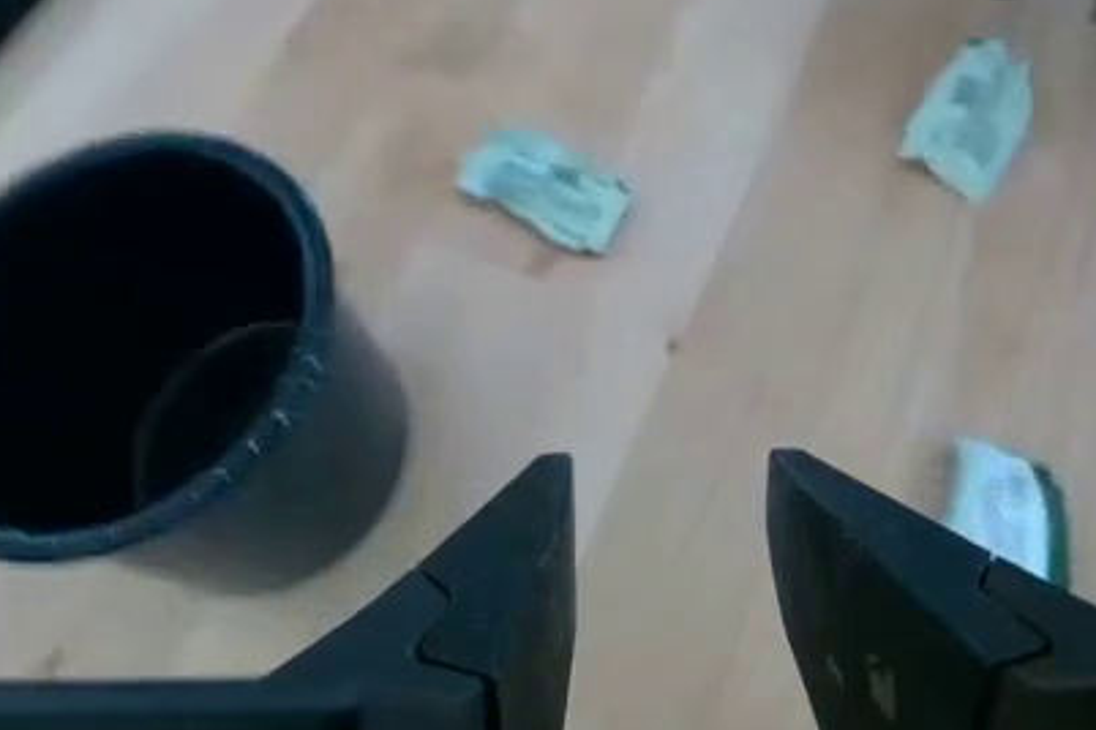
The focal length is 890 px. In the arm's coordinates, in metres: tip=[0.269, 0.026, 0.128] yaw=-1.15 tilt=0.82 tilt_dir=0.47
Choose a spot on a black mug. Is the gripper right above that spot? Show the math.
Black mug: pixel (143, 399)
Where the gripper would land: (648, 635)
Error right in the picture ≈ -0.152 m
Error up in the picture ≈ 0.069 m
Picture right, in the arm's axes = (cos(yaw), sin(yaw)) = (cos(-1.15), sin(-1.15)) = (0.408, -0.913)
Picture up, in the arm's axes = (-sin(yaw), cos(yaw)) = (0.913, 0.408)
Move = error right × picture right + error up × picture up = -0.152 × (0.408, -0.913) + 0.069 × (0.913, 0.408) = (0.001, 0.167) m
Target = tip + move = (0.269, 0.026) + (0.001, 0.167) = (0.270, 0.193) m
Distance to move = √(0.001² + 0.167²) = 0.167 m
Lined up (within 0.02 m)? 0.167 ≥ 0.02, so no
